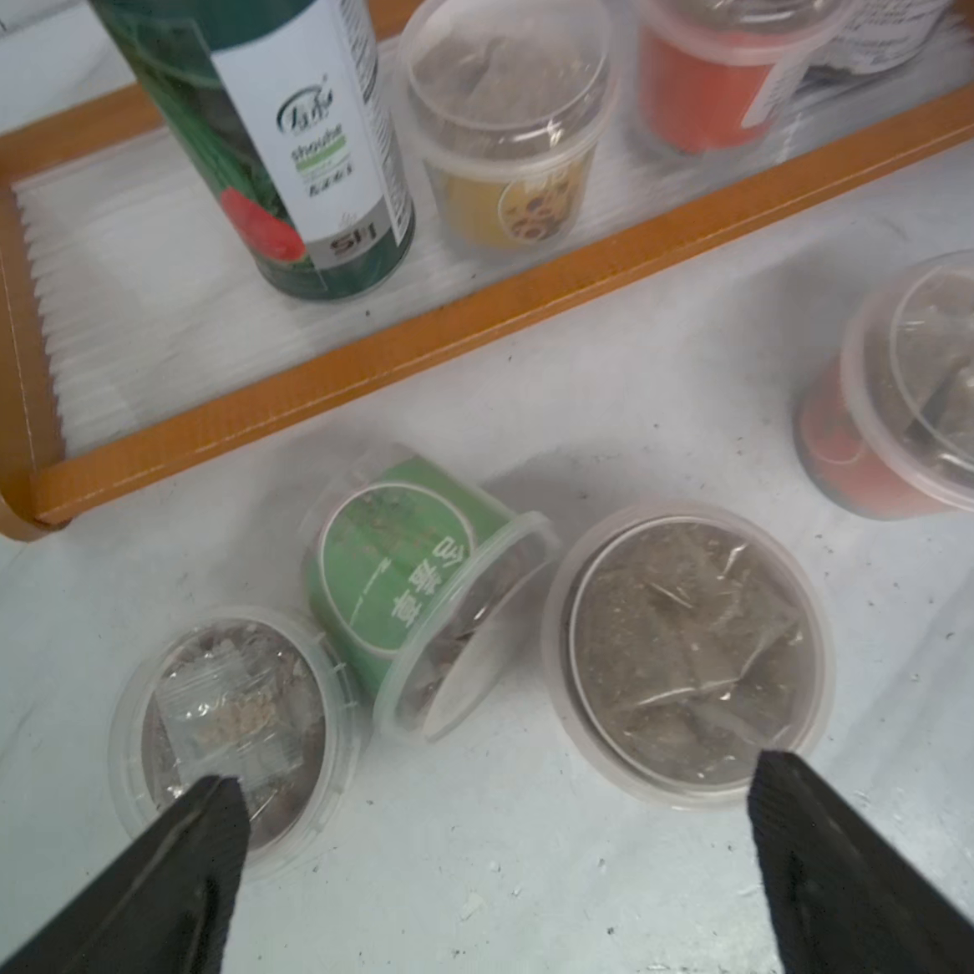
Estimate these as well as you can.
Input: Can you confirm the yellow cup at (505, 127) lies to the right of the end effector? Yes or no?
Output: Yes.
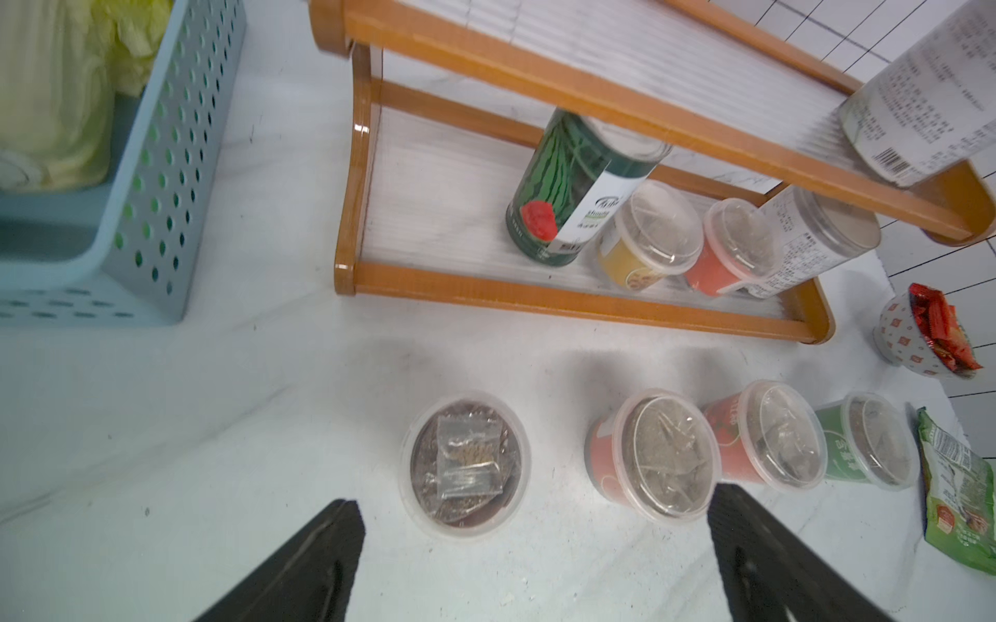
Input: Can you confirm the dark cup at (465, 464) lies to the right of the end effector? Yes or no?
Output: No.
